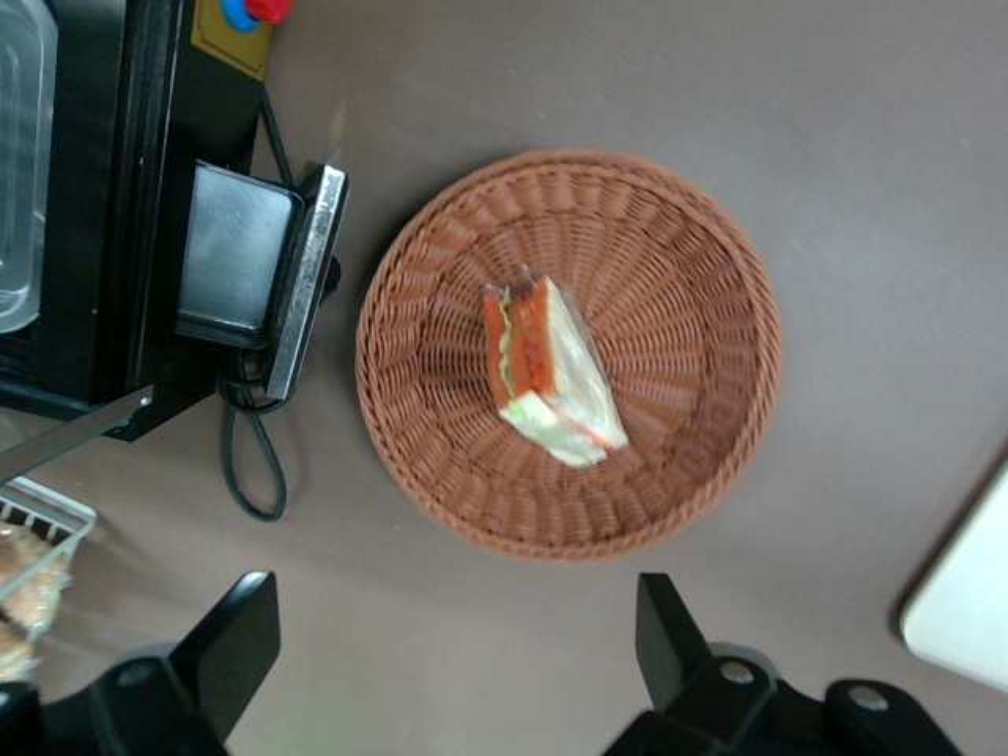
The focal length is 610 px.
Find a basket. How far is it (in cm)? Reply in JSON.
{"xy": [693, 270], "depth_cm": 43.4}
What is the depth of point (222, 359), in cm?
45.5
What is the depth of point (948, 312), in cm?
46.3
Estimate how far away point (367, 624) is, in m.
0.541
